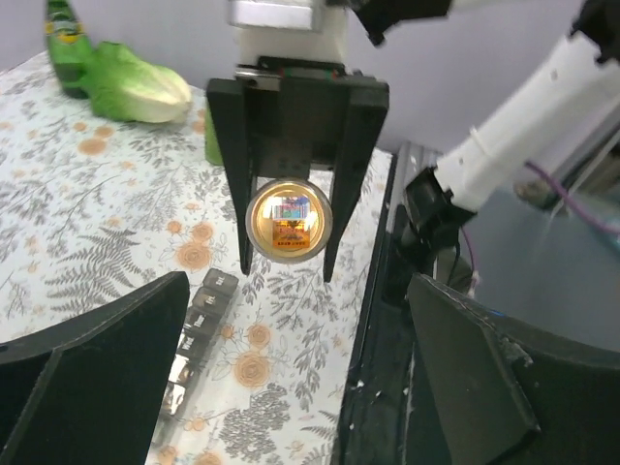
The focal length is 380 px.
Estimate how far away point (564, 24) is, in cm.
56.4
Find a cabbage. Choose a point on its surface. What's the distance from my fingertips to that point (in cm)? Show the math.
Where the fingertips would meet: at (298, 281), depth ≈ 14.9 cm
Cabbage: at (128, 89), depth ≈ 58.7 cm
Forward = object depth - fingertip depth = 58.7 - 14.9 = 43.8 cm
Right of the fingertips ≈ -27.0 cm
Down from the fingertips ≈ -24.6 cm
Total distance = √(forward² + right² + down²) = √(43.8² + (-27.0)² + (-24.6)²) = 57.0 cm
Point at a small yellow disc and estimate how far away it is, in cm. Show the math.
Location: (289, 218)
Opposite edges: (246, 220), (331, 220)
Size in the image = 331 - 246 = 85 px
Actual size ≈ 4.2 cm
Distance = focal length · actual size / size in the image = 380 · 4.2 / 85 = 18.8 cm
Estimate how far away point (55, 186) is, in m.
0.53
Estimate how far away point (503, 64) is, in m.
0.62
